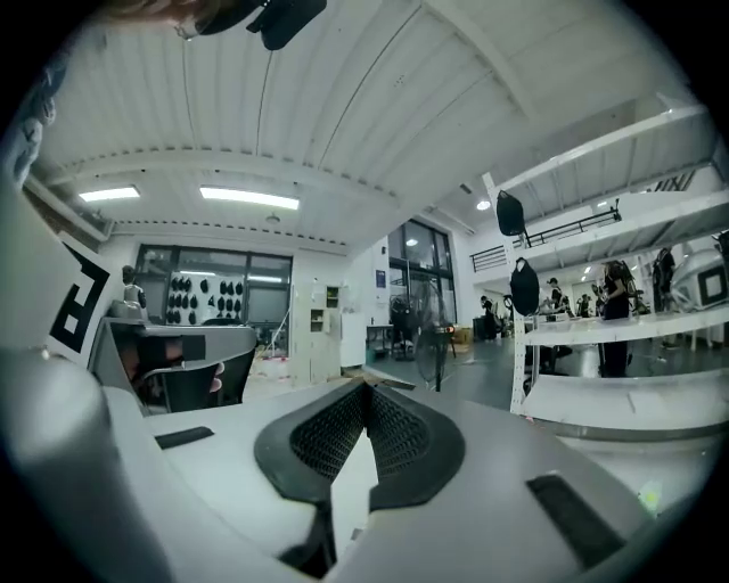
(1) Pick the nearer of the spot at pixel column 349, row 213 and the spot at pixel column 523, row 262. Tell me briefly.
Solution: Looks like the spot at pixel column 523, row 262.
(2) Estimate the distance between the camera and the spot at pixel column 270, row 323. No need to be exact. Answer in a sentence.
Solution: The spot at pixel column 270, row 323 sits about 10 ft away.
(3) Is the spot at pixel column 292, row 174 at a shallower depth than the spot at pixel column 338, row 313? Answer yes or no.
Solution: yes
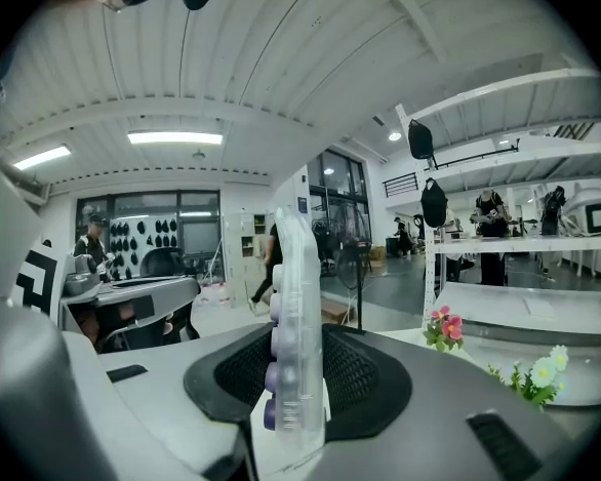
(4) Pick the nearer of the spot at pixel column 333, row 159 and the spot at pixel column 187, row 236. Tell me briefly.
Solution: Looks like the spot at pixel column 187, row 236.
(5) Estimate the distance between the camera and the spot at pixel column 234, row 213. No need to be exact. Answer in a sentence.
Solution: The spot at pixel column 234, row 213 sits about 9 ft away.
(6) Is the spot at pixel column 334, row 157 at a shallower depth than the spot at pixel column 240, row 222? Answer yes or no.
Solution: no
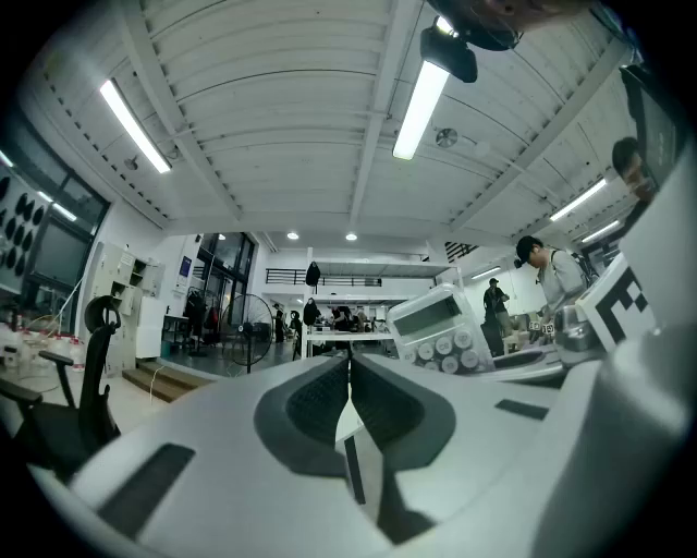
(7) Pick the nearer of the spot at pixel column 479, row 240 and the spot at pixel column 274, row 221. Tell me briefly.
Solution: Looks like the spot at pixel column 274, row 221.
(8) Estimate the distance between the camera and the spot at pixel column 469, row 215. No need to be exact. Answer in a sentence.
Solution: The spot at pixel column 469, row 215 sits about 7 ft away.
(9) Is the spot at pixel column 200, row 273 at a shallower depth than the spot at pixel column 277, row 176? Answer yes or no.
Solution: no
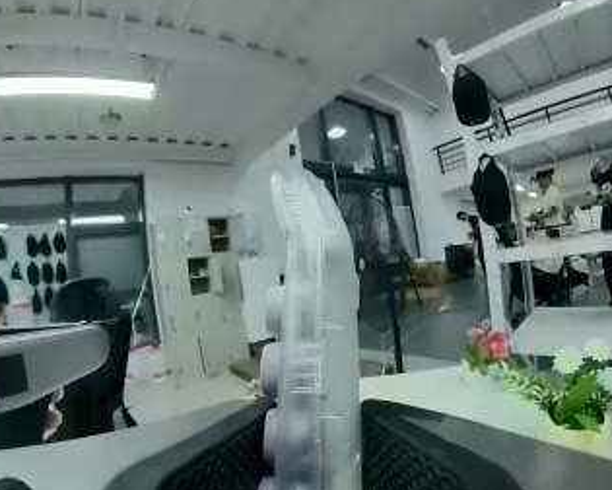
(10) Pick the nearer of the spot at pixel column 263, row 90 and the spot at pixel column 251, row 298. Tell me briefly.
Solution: Looks like the spot at pixel column 263, row 90.
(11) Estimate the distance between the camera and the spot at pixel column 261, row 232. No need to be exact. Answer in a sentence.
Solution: The spot at pixel column 261, row 232 sits about 14 ft away.
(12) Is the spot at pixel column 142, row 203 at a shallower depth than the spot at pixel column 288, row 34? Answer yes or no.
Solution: no
